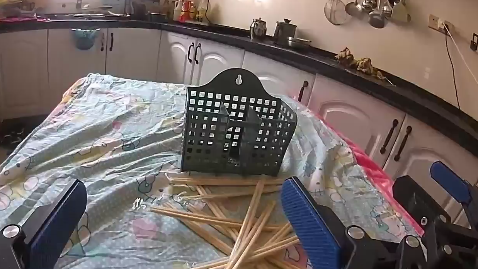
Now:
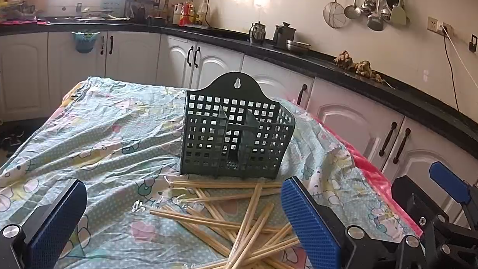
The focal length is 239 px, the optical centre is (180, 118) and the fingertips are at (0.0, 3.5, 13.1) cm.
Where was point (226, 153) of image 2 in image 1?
[227, 150]
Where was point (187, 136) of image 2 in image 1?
[188, 132]
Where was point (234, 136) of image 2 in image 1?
[236, 132]
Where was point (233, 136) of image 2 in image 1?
[234, 133]
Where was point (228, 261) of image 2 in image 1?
[230, 259]
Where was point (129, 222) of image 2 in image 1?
[130, 219]
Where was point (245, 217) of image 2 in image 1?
[247, 214]
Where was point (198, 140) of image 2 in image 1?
[199, 137]
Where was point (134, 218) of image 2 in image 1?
[134, 216]
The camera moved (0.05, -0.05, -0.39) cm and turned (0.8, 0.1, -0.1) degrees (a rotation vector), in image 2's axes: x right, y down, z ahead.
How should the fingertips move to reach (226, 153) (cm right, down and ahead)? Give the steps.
In image 1: (227, 150)
Lens distortion: small
Corrected for the turn = (227, 150) rotated by (-0.8, -0.1, 0.1) degrees = (227, 153)
Shift in x = 227 − 226 = 1 px, too small to triangulate
Depth by eye ≈ 37.2 cm
Right of the camera ≈ 7.4 cm
Down from the camera ≈ 5.5 cm
Offset = (right, down, depth) − fingertips = (7.4, 5.5, 37.2) − (0.0, 3.5, 13.1) = (7.4, 2.0, 24.1) cm
Between the fingers? no
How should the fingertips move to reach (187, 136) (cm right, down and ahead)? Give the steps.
In image 1: (188, 132)
Lens distortion: small
Corrected for the turn = (188, 132) rotated by (-0.8, -0.1, 0.1) degrees = (188, 135)
Shift in x = 188 − 187 = 1 px, too small to triangulate
Depth by eye ≈ 35.7 cm
Right of the camera ≈ 1.2 cm
Down from the camera ≈ 2.7 cm
Offset = (right, down, depth) − fingertips = (1.2, 2.7, 35.7) − (0.0, 3.5, 13.1) = (1.2, -0.8, 22.6) cm
Between the fingers? no
